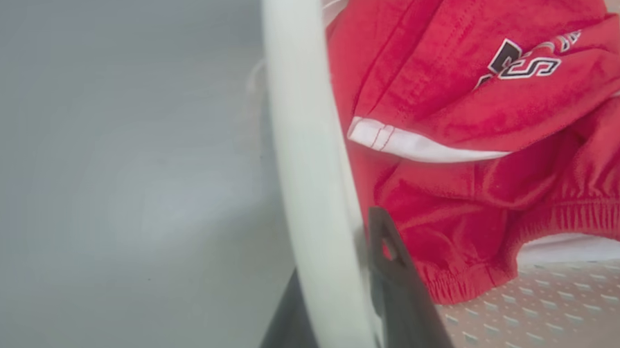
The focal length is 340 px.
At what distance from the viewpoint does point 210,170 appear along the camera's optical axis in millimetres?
218

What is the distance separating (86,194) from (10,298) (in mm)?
74

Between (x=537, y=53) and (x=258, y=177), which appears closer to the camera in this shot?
(x=537, y=53)

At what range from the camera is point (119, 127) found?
0.211 m

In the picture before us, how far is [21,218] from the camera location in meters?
0.206

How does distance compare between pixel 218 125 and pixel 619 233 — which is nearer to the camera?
pixel 619 233

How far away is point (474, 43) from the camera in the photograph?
6.62 inches

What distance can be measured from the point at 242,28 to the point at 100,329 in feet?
0.658

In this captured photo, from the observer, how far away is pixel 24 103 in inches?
8.01

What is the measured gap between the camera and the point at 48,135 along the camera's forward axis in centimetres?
20.6

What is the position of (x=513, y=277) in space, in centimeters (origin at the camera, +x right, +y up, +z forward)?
(11.7, -6.0, 17.8)

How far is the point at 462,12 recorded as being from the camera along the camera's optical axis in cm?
16.5

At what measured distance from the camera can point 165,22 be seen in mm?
211

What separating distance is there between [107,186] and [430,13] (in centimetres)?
20.4

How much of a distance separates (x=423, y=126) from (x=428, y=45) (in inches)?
1.64

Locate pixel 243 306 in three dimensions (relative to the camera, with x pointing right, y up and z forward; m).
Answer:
(-0.043, -0.087, 0.226)

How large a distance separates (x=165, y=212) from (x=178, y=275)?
4.0cm

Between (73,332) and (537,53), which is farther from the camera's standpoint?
(73,332)

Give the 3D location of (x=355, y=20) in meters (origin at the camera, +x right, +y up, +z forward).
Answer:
(0.025, 0.083, 0.187)

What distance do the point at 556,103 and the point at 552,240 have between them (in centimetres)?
8.2

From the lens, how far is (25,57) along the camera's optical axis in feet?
0.664
